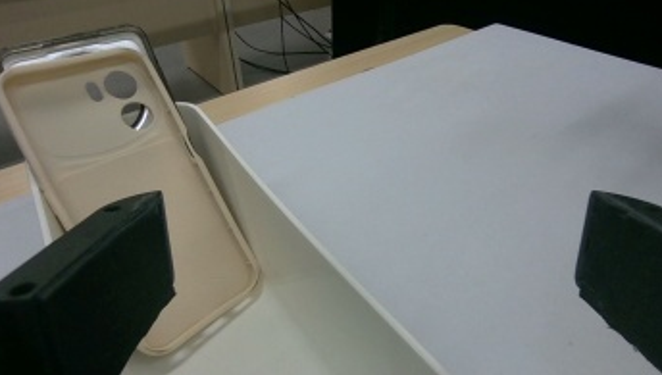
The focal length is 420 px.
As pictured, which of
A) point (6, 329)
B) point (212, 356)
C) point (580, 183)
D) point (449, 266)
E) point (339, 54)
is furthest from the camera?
point (339, 54)

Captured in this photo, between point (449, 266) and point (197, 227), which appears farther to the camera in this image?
point (449, 266)

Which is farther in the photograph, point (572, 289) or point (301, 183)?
point (301, 183)

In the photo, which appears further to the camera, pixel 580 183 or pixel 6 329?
pixel 580 183

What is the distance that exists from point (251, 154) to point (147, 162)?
0.149 metres

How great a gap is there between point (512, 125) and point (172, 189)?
1.104 ft

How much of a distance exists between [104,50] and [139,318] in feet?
0.702

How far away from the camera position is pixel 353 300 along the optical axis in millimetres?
165

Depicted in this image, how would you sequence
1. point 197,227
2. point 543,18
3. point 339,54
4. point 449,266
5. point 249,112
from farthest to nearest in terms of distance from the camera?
point 339,54, point 543,18, point 249,112, point 449,266, point 197,227

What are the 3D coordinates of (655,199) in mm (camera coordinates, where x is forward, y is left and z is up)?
(329, -262, -9)

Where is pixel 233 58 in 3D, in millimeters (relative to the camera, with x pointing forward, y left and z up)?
(1789, 417, 555)

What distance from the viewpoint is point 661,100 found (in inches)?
17.68

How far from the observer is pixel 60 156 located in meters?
0.234

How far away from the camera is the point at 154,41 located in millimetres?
1586

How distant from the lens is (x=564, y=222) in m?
0.314

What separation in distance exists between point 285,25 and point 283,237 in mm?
2131

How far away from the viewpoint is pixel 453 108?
1.491 ft

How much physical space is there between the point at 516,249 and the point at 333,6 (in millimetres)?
1466

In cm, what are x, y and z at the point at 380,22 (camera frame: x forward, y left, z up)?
(156.0, -18.7, 62.8)

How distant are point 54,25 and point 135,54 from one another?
57.44 inches

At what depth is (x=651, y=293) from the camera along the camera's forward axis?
7.2 centimetres

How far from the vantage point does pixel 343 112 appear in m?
0.456

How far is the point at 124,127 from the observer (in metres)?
0.250
